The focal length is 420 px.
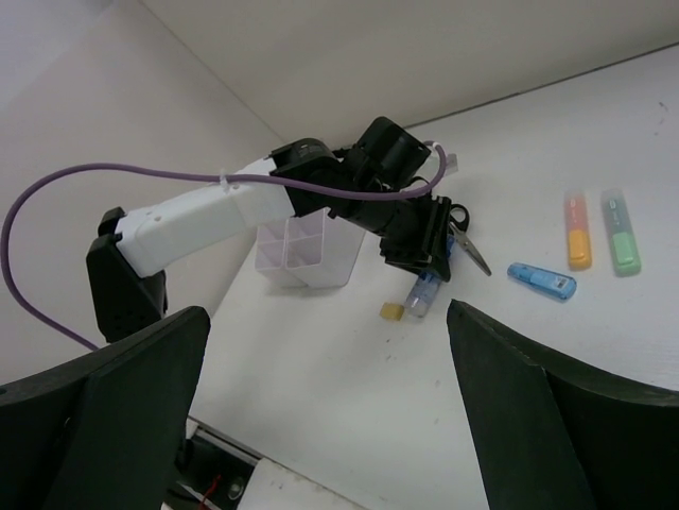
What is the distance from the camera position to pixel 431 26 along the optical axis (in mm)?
725

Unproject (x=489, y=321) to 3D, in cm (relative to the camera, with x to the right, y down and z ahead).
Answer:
(4.2, 1.8, 11.9)

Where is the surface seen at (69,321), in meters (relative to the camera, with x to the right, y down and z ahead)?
(-0.523, 0.121, 0.797)

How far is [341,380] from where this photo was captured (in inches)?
24.17

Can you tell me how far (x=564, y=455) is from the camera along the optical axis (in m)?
0.071

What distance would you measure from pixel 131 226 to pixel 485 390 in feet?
1.372

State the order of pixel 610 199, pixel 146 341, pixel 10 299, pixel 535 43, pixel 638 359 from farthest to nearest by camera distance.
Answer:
pixel 10 299, pixel 535 43, pixel 610 199, pixel 638 359, pixel 146 341

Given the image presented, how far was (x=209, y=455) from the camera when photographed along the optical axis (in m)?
0.659

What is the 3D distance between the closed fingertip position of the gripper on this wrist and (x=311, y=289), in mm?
648

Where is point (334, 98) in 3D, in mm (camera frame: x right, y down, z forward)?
(-16, -369, 968)

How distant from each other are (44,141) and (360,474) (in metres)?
0.812

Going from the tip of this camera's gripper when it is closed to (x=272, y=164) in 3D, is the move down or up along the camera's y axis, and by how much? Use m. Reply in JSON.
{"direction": "up", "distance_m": 0.118}

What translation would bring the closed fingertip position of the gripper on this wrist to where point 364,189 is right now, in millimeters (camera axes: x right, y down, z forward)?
(30, -94, 311)

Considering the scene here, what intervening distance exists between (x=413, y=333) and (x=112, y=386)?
0.520 metres

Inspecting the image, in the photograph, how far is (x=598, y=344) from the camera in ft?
1.386

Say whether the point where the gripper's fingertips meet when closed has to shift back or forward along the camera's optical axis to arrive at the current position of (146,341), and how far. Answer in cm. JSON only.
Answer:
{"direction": "back", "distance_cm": 4.4}

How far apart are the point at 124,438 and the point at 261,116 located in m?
1.133

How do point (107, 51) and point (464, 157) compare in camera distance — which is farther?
point (107, 51)

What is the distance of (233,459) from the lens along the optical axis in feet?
2.131

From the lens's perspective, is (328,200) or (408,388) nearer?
(328,200)

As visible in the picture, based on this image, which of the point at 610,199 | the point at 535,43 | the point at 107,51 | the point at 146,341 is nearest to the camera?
the point at 146,341

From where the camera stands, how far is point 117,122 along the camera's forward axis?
2.897ft

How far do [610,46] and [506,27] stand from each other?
0.159 metres

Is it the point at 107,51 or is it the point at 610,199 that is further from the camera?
the point at 107,51

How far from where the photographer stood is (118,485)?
0.294ft

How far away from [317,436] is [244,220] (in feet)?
1.075

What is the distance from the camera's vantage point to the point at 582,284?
1.536ft
